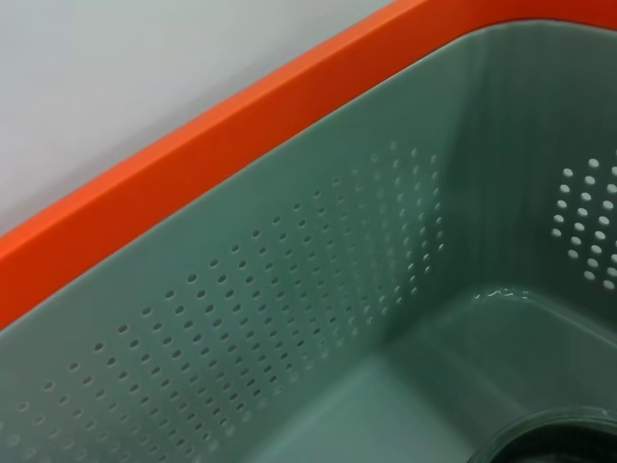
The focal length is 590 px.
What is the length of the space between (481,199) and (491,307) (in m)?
0.08

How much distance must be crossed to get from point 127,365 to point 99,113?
0.09m

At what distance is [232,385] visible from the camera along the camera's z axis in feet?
0.89

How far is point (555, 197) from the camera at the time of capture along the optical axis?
0.27 m

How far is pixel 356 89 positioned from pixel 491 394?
0.18 m

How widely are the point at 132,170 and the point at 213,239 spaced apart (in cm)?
4.3

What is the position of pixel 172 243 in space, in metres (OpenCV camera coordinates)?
(-0.046, 0.003, 0.209)

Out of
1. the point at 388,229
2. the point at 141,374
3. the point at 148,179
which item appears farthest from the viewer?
the point at 388,229

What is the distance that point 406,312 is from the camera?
0.33 meters

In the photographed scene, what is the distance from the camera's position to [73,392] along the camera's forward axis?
8.48 inches

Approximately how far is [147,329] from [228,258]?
4.0 cm

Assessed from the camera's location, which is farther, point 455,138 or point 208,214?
point 455,138

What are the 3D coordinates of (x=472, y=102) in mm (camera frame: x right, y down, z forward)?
(72, -56, 251)

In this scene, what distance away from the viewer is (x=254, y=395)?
0.942ft

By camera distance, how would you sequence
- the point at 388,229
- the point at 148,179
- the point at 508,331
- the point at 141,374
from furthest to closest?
the point at 508,331 > the point at 388,229 > the point at 141,374 > the point at 148,179

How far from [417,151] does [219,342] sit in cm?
11.9

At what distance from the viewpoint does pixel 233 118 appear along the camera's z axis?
19.9 cm

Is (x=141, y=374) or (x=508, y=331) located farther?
(x=508, y=331)

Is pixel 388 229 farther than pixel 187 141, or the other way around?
pixel 388 229

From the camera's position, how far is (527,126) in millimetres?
254

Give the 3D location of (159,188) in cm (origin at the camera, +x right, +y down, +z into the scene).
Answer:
(-4.7, -1.5, 19.5)

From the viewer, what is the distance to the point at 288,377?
296 mm

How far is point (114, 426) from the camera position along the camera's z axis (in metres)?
0.24
